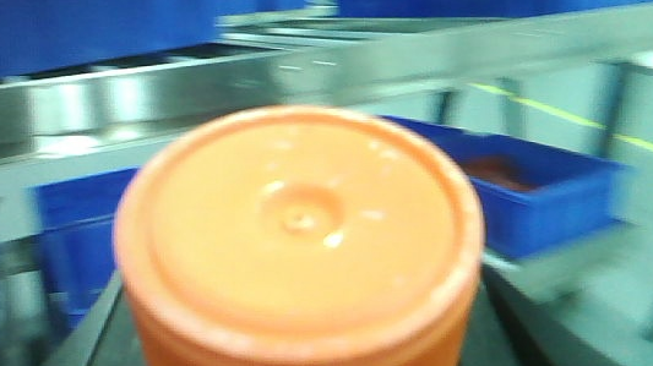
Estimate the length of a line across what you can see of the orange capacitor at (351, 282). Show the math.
Physical size ≈ 4.4 cm
Endpoints: (123, 282), (478, 282)
Size in pixels = 478 - 123 = 355 px
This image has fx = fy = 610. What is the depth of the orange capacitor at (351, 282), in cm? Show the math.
Distance = focal length × physical size / size in pixels = 610 × 4.4 / 355 = 7.6 cm
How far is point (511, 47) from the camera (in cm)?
100.0
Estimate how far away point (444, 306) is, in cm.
7.1
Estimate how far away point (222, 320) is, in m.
0.070
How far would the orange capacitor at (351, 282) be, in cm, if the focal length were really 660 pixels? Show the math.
Distance = focal length × physical size / size in pixels = 660 × 4.4 / 355 = 8.2 cm
